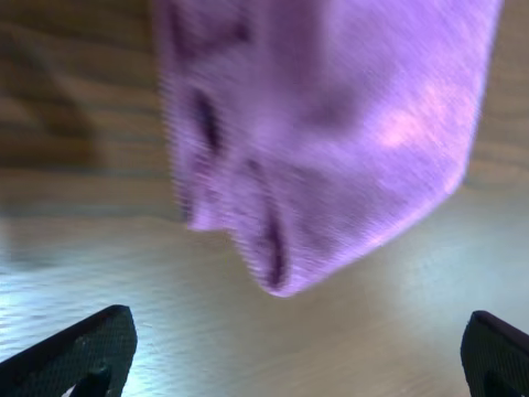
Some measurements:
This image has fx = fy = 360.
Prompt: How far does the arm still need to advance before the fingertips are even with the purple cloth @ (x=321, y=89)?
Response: around 0.063 meters

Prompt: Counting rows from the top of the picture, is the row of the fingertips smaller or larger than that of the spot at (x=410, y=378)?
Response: smaller

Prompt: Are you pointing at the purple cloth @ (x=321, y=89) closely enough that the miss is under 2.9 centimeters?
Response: no

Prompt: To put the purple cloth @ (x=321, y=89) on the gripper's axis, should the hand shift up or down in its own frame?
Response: up

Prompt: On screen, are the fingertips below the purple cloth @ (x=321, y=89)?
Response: yes

